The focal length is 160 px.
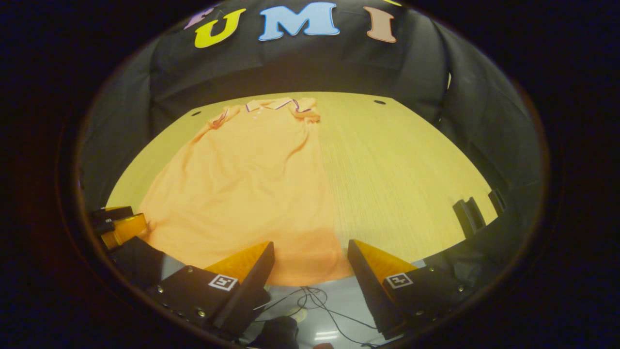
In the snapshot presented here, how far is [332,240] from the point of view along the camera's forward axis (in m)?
0.168

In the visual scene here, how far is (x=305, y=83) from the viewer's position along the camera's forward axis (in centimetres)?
58.9

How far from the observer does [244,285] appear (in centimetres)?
6.6

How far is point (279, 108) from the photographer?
17.47 inches

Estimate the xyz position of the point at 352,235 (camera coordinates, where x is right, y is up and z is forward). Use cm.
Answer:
(5.1, -7.8, 17.1)

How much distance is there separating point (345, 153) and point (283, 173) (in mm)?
122

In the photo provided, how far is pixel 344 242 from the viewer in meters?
0.165

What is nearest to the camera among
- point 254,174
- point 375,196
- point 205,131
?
point 375,196

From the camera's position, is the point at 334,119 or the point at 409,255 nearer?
the point at 409,255

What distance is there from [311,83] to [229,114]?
0.420 meters

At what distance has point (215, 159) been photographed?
267mm

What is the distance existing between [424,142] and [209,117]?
2.373ft

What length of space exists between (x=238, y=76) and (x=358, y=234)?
82.0cm

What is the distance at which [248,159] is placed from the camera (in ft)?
0.880

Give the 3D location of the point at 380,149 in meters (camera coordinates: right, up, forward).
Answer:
(0.147, 0.071, 0.294)

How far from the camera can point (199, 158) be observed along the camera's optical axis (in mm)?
268

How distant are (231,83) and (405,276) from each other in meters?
0.880

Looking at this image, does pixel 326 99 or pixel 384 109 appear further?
pixel 326 99

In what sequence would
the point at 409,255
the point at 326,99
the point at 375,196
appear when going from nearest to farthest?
the point at 409,255 < the point at 375,196 < the point at 326,99

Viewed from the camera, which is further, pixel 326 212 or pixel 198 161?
pixel 198 161

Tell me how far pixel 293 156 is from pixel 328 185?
0.302ft

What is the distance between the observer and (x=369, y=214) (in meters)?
0.191

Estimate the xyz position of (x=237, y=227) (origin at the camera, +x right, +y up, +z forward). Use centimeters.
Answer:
(-9.5, -7.1, 17.7)
